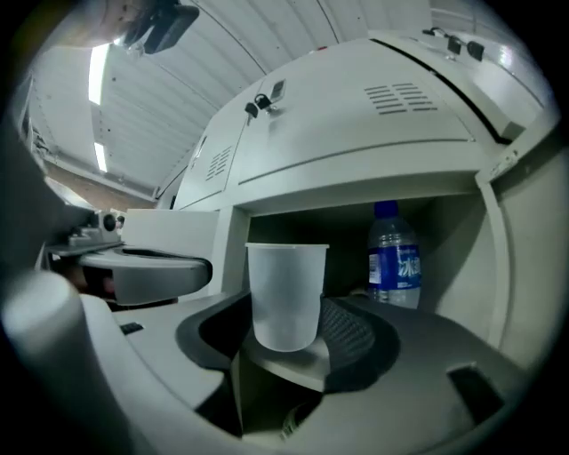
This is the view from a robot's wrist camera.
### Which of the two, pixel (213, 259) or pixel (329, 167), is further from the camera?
Pixel (213, 259).

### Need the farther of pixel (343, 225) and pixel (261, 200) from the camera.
Pixel (343, 225).

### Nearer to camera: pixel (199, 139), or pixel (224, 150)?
Pixel (224, 150).

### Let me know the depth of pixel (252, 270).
Around 9.0 centimetres.

